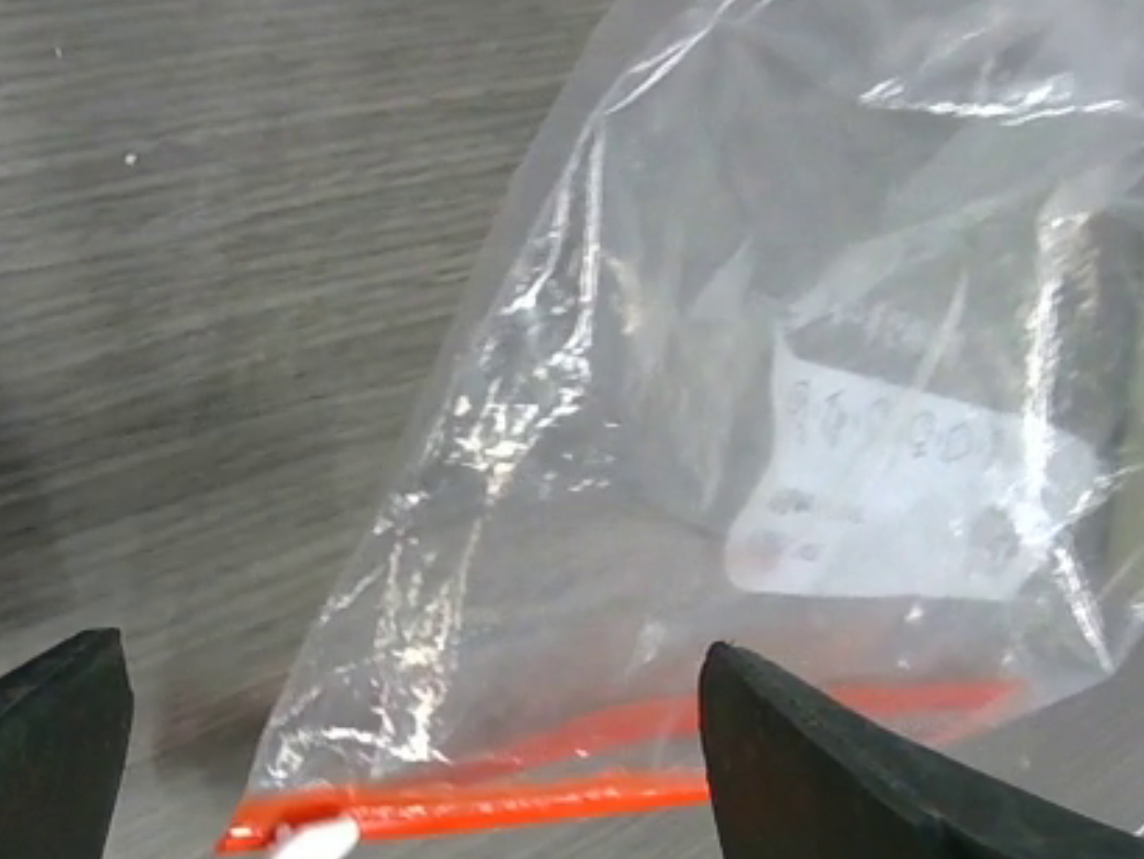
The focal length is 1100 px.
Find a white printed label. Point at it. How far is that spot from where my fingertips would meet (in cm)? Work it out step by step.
Where the fingertips would meet: at (411, 657), depth ≈ 14.9 cm
White printed label: at (902, 492), depth ≈ 26.9 cm
Ahead = object depth - fingertip depth = 26.9 - 14.9 = 12.0 cm
Right of the fingertips ≈ 11.9 cm
Down from the fingertips ≈ -2.7 cm
Total distance = √(ahead² + right² + down²) = √(12.0² + 11.9² + (-2.7)²) = 17.1 cm
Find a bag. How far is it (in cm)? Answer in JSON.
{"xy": [832, 380], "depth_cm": 24.0}
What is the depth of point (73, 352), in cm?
14.9
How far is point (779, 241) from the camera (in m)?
0.218
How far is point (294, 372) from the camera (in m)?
0.168
